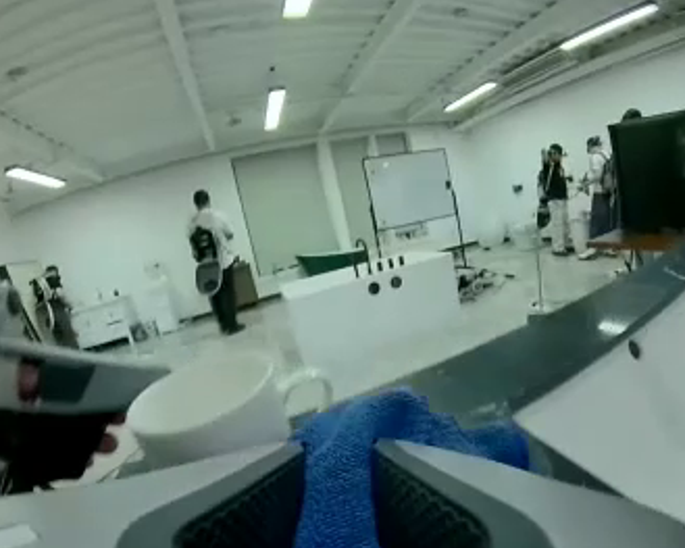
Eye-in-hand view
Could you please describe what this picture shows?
A gripper holds a blue cloth near a white mug in a large, bright white room where several people are standing in the background.
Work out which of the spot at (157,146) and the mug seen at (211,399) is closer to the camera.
The mug seen at (211,399)
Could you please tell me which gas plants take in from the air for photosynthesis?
Plants take in carbon dioxide for photosynthesis.
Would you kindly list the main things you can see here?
I can see a blue cloth, a white mug, gripper jaws, a whiteboard on a stand, ceiling lights and several people.
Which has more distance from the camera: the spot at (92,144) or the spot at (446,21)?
The spot at (92,144)
